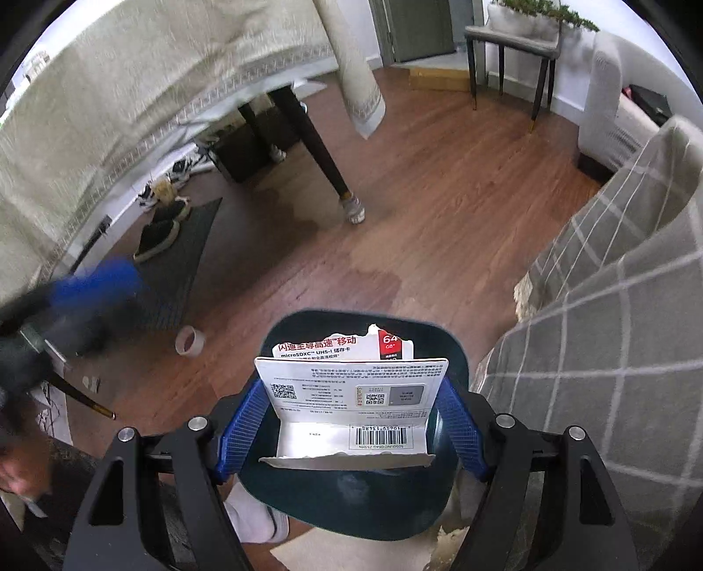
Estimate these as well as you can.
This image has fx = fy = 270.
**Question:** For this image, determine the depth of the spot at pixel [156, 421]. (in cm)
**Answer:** 57.0 cm.

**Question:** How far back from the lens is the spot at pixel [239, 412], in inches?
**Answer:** 3.2 in.

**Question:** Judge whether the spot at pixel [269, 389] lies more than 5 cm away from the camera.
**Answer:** Yes.

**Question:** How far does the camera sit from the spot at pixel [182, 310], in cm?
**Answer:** 72.3 cm.

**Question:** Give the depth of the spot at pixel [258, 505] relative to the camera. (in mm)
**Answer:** 378 mm.

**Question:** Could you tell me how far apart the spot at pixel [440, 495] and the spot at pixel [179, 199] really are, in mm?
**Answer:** 1340 mm.

